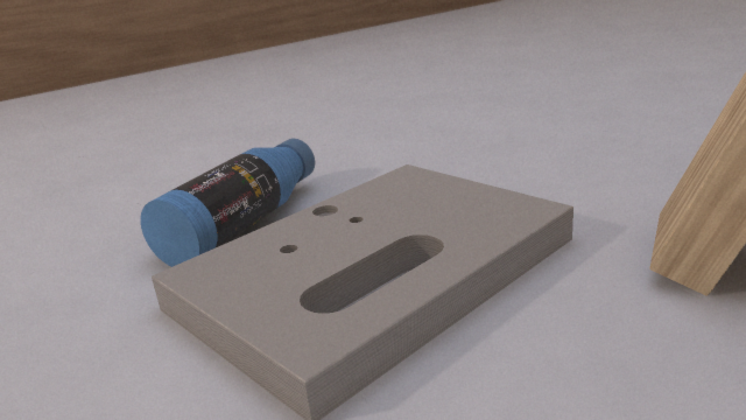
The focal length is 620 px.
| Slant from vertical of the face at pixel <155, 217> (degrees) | 0 |
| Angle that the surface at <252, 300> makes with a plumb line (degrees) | 90 |
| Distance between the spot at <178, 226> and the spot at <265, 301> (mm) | 92 |
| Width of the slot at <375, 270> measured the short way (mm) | 27 |
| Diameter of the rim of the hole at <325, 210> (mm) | 15 |
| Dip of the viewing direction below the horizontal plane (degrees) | 24 |
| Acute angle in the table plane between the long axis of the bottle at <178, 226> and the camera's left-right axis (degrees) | 63 |
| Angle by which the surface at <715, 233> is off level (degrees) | 90 |
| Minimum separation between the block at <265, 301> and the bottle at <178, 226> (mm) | 13 |
